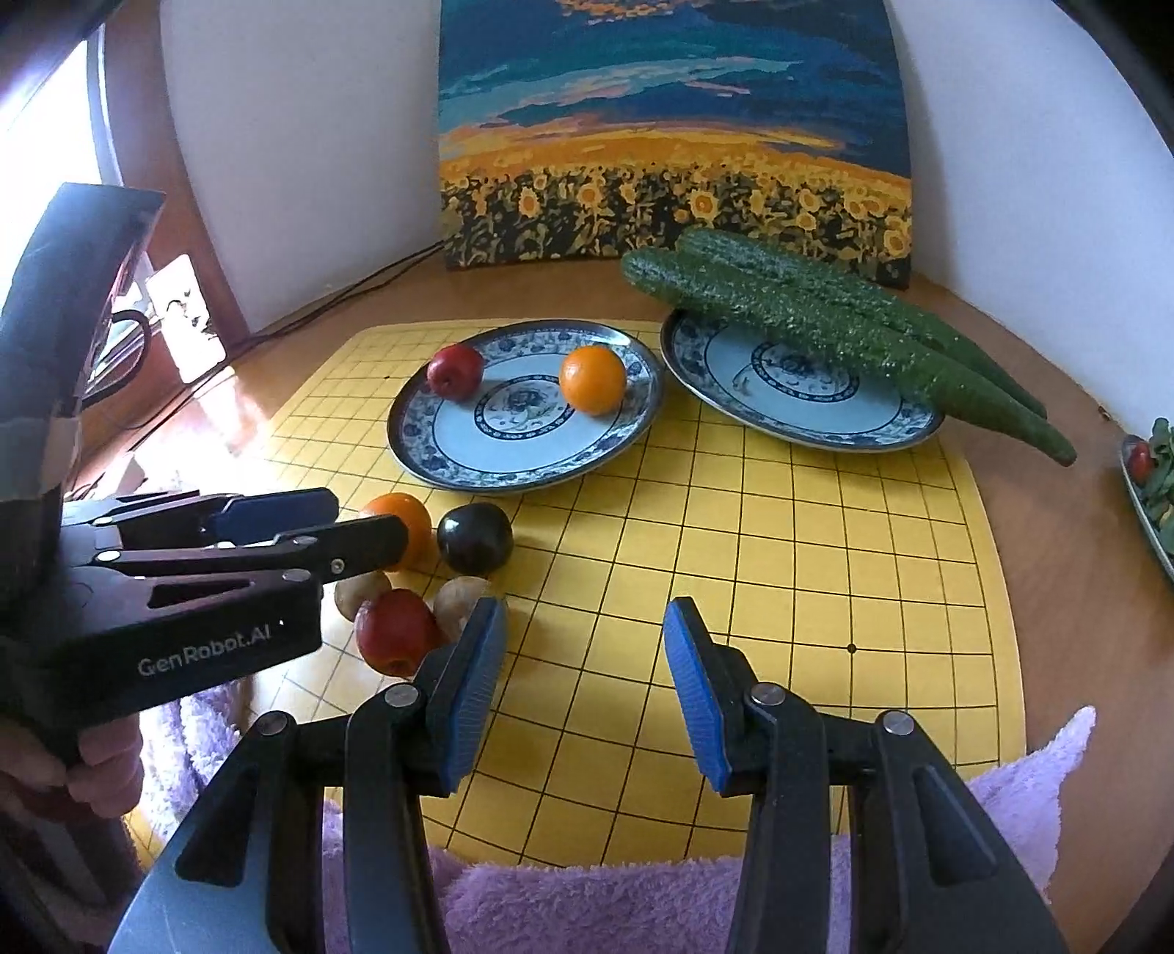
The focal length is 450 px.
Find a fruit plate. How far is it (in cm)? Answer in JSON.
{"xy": [514, 469], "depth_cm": 20.7}
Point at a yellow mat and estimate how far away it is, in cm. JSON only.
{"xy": [808, 557], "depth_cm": 16.4}
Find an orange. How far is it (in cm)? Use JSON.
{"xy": [593, 379], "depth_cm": 20.9}
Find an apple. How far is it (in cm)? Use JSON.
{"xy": [456, 370], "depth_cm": 23.3}
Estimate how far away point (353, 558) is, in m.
0.132
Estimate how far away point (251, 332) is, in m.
0.450
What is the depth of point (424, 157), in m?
0.411
